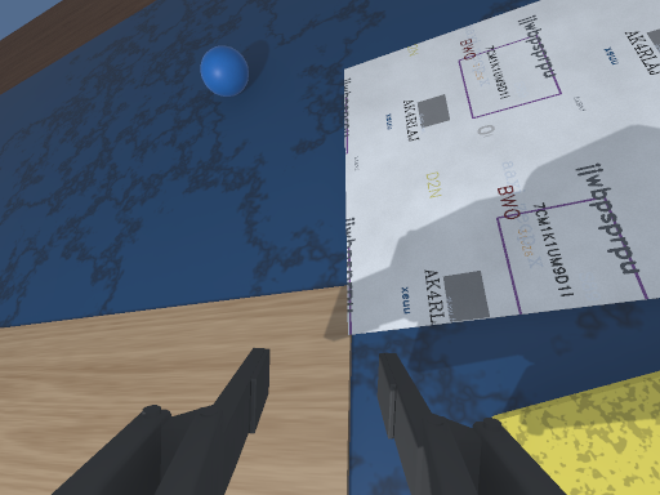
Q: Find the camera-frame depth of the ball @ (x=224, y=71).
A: Approximately 32.6 centimeters.
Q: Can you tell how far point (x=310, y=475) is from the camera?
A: Estimated at 18.0 centimeters.
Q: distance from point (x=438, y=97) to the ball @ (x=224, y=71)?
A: Looks like 17.5 centimeters.
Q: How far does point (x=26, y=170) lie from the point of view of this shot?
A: Depth: 44.9 centimeters.
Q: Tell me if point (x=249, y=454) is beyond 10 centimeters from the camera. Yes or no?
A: Yes.
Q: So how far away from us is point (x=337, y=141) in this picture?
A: Approximately 27.9 centimeters.
